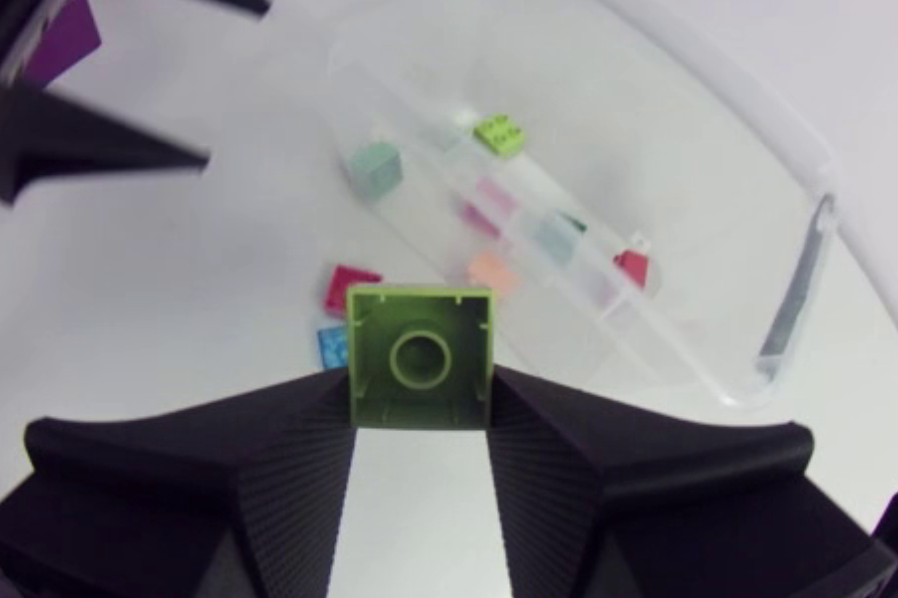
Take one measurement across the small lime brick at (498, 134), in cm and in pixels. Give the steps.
Real span ~ 4.1 cm
Opposite edges: (481, 117), (517, 152)
Span in pixels = sqrt((517 - 481)**2 + (152 - 117)**2) = 50 px
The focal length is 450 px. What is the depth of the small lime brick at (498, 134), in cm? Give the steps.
Depth = focal length * real span / span in pixels = 450 * 4.1 / 50 = 36.9 cm
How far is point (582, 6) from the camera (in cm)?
24.8
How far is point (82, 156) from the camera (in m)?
0.105
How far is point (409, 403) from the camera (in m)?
0.100
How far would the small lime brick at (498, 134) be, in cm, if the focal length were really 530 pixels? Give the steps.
Depth = focal length * real span / span in pixels = 530 * 4.1 / 50 = 43.5 cm
